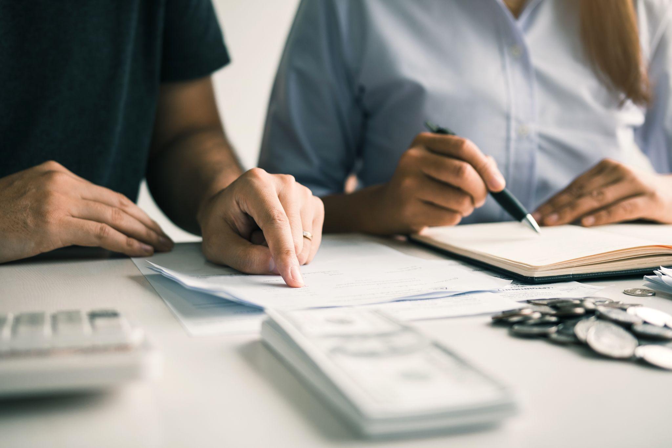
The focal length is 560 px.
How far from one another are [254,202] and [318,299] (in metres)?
0.16

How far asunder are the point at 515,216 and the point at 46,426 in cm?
68

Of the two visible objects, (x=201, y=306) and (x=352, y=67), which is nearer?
(x=201, y=306)

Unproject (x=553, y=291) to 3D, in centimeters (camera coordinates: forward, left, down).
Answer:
(58, -22, 7)

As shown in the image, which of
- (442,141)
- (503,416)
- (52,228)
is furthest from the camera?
(442,141)

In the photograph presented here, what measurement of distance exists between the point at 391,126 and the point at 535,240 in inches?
18.4

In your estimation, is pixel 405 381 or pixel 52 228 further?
pixel 52 228

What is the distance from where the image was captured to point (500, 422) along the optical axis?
31cm

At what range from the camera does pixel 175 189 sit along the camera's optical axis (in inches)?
39.5

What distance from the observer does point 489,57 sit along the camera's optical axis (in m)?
1.11

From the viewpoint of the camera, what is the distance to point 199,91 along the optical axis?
1.08m

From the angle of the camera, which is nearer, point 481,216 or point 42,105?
point 42,105

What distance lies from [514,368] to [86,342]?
275 millimetres

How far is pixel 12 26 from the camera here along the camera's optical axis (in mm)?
911

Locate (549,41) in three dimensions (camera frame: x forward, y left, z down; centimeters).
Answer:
(114, -44, -37)

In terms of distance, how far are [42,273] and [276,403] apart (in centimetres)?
42

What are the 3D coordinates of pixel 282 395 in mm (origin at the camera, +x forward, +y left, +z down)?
(342, 33, 105)

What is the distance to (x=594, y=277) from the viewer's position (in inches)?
25.0

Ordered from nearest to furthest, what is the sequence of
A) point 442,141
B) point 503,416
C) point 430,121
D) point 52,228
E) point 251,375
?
point 503,416 < point 251,375 < point 52,228 < point 442,141 < point 430,121

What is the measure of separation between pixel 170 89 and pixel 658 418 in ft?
3.23

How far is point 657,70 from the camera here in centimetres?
122

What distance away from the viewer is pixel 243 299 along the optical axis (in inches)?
19.1

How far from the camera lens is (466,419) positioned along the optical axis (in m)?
0.29
